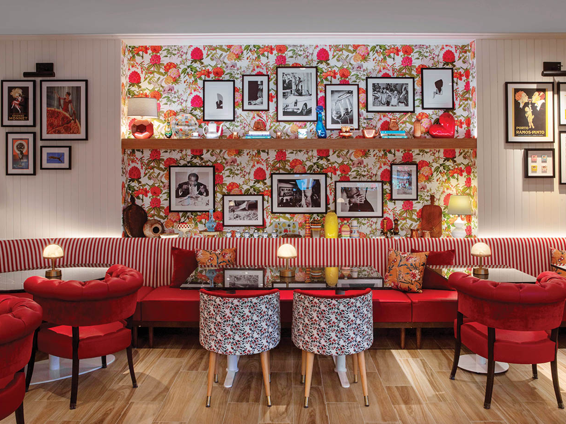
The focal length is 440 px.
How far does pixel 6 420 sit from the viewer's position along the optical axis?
10.0 feet

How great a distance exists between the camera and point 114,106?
5460 millimetres

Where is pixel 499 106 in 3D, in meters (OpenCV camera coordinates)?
(2.63, -1.29, 5.31)

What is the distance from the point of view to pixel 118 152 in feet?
17.9

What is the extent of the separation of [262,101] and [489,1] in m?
2.76

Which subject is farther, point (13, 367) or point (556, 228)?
point (556, 228)

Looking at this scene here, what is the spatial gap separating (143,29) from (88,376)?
12.1 ft

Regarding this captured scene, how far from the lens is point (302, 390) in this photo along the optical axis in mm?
3520

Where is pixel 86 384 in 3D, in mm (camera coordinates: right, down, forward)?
(-1582, 1392, 3636)

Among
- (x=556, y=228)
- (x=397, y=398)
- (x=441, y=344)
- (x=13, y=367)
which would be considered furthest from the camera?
(x=556, y=228)

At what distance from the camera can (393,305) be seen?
4431 mm

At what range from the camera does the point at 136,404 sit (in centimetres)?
329

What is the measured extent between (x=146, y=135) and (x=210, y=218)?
1281mm

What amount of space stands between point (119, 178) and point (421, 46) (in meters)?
4.10

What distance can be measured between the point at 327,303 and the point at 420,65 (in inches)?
149

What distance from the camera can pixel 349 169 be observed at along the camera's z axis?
224 inches

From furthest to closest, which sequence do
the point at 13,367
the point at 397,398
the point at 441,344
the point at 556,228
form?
the point at 556,228 → the point at 441,344 → the point at 397,398 → the point at 13,367

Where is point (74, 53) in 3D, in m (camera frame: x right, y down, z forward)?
(-2.52, -1.92, 5.47)

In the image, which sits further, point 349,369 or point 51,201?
point 51,201

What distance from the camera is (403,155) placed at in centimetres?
564

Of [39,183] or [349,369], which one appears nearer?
[349,369]

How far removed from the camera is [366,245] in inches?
208

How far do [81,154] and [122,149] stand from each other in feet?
1.63
